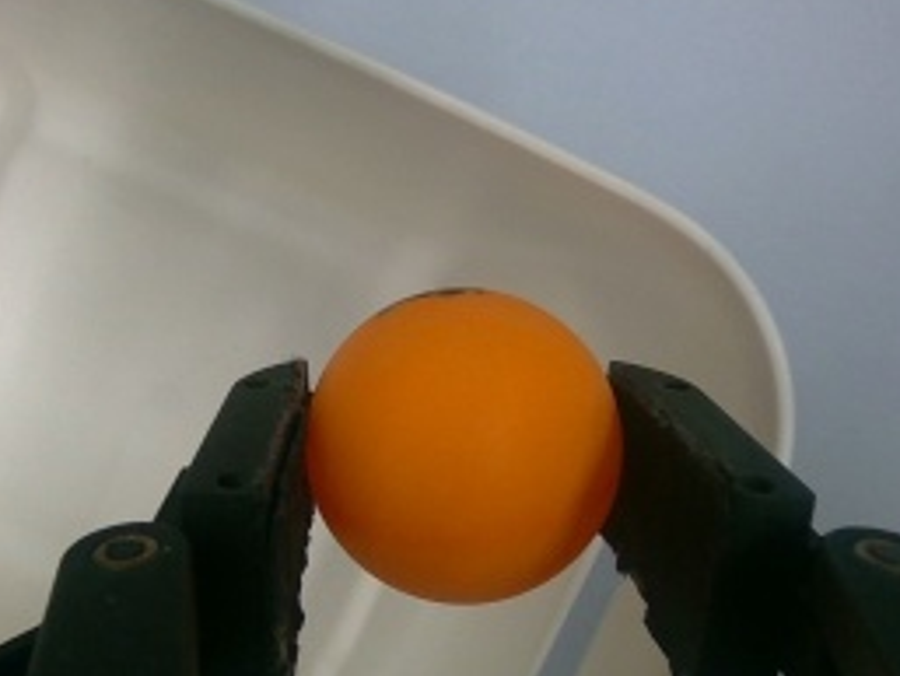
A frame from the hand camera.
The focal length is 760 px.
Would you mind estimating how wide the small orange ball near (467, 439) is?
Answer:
3.6 centimeters
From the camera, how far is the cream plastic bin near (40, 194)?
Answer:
26.4 centimeters
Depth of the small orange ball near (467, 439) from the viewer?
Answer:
7.7 centimeters
